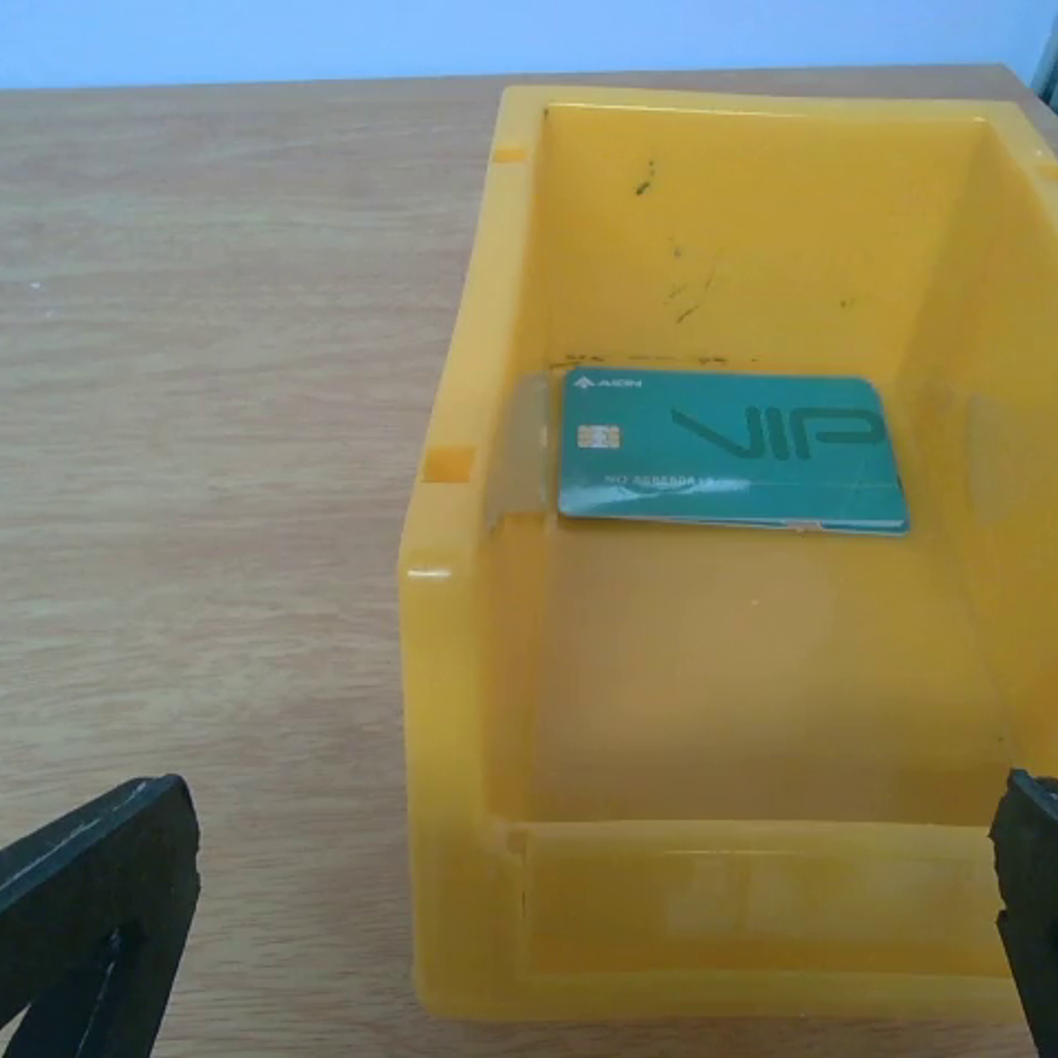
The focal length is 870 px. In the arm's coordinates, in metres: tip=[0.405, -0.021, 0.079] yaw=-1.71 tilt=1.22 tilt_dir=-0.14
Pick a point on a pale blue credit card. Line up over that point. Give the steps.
Pale blue credit card: pixel (660, 446)
Where the gripper would land: (588, 918)
Gap right in the image ≈ 0.017 m
Gap up in the image ≈ 0.130 m
Image right, in the arm's axes = (cos(yaw), sin(yaw)) = (cos(-1.71), sin(-1.71)) = (-0.139, -0.990)
Image up, in the arm's axes = (-sin(yaw), cos(yaw)) = (0.990, -0.139)
Move = gap right × image right + gap up × image up = 0.017 × (-0.139, -0.990) + 0.130 × (0.990, -0.139) = (0.126, -0.035) m
New position = tip + move = (0.405, -0.021) + (0.126, -0.035) = (0.531, -0.056) m
Distance to move = √(0.126² + (-0.035)²) = 0.131 m
Lined up to begin with (within 0.02 m)? 0.131 ≥ 0.02, so no
